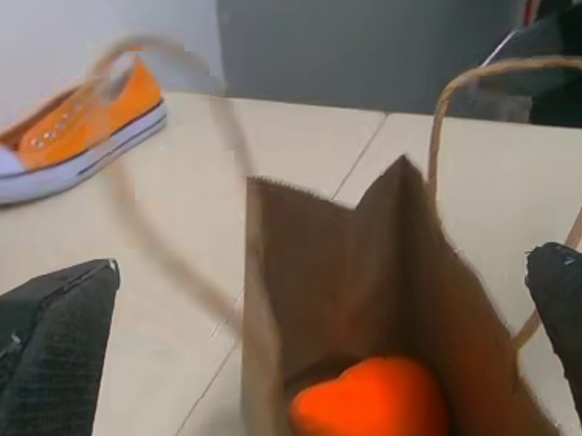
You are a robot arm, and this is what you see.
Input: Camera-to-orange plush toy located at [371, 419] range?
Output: Approx. 262 mm.
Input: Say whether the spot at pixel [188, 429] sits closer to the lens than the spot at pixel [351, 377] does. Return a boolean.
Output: False
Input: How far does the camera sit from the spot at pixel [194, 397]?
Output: Approx. 365 mm.
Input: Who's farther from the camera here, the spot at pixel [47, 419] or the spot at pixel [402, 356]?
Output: The spot at pixel [402, 356].
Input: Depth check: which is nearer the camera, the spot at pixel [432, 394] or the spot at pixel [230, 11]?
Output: The spot at pixel [432, 394].
